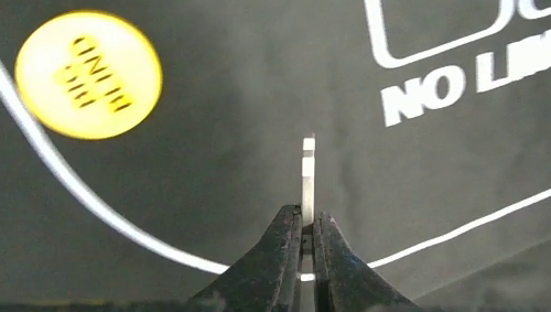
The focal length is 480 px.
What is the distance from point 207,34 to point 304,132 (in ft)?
0.217

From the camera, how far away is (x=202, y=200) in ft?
0.779

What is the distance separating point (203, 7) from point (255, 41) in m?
0.025

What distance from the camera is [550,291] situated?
0.355 metres

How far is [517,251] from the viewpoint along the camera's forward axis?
0.320 m

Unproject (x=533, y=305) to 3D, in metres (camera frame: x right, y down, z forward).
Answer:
(0.205, 0.119, 0.359)

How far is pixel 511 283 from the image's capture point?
338 millimetres

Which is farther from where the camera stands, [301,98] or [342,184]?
[342,184]

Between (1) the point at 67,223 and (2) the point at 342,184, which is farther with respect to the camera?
(2) the point at 342,184

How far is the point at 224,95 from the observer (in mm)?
213

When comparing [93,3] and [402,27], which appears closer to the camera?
[93,3]

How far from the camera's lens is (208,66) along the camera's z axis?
0.205 metres

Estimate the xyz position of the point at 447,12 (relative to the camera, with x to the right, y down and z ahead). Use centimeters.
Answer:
(8.1, -6.7, 21.8)

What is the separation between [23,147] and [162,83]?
2.45 inches

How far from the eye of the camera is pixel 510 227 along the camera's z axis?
306mm

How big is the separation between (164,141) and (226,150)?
28 millimetres

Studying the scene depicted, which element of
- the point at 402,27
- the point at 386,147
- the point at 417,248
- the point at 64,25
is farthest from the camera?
the point at 417,248

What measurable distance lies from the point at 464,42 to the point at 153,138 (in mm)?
154

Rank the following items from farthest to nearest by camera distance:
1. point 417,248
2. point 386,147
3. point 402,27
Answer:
point 417,248, point 386,147, point 402,27

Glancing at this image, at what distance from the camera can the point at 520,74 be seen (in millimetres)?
246

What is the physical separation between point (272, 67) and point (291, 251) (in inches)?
4.80

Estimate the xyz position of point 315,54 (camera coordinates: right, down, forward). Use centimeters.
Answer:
(1.8, -4.5, 21.3)

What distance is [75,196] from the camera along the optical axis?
0.722 feet
